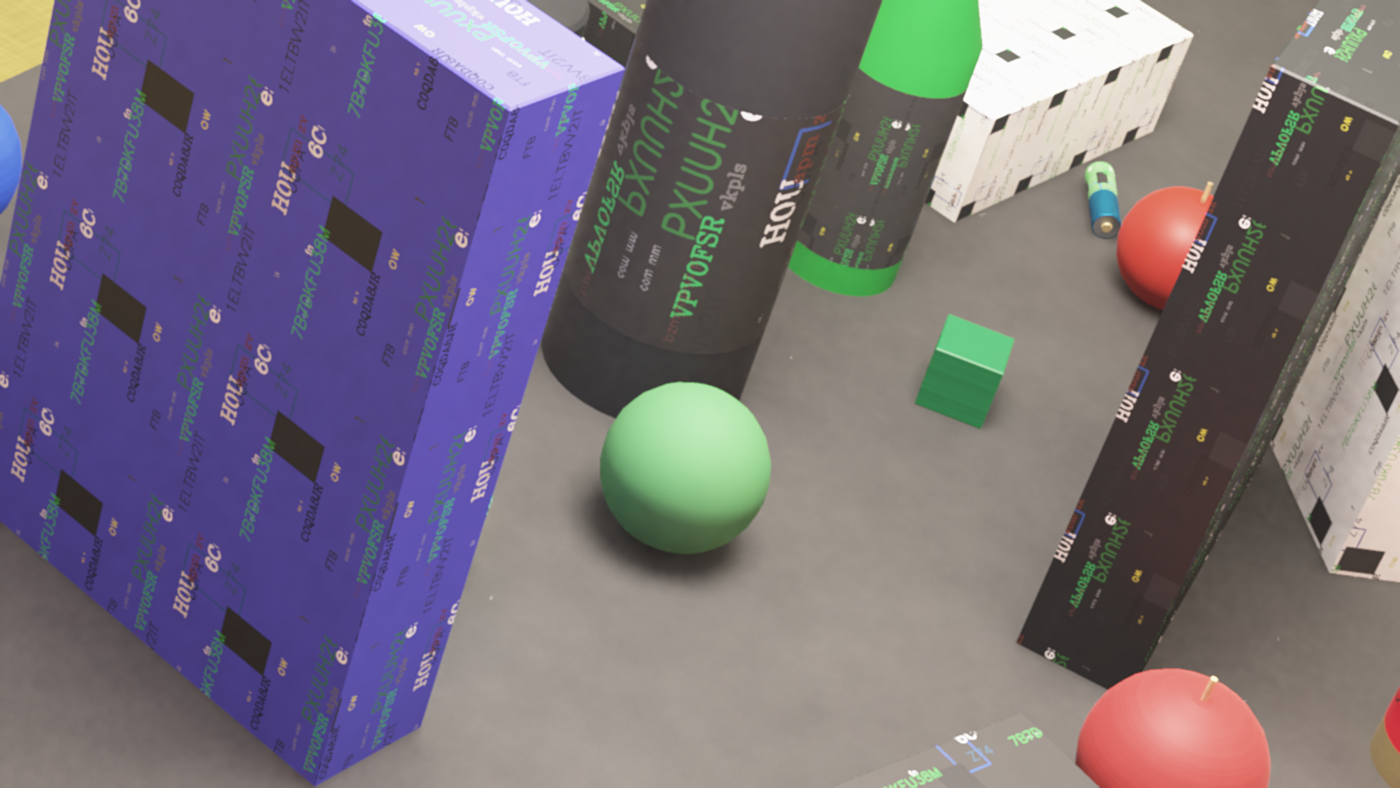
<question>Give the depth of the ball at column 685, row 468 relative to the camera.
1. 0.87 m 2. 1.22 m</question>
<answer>2</answer>
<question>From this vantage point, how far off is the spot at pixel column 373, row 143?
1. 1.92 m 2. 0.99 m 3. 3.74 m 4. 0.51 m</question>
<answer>2</answer>
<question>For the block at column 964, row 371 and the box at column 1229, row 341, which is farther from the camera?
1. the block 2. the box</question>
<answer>1</answer>
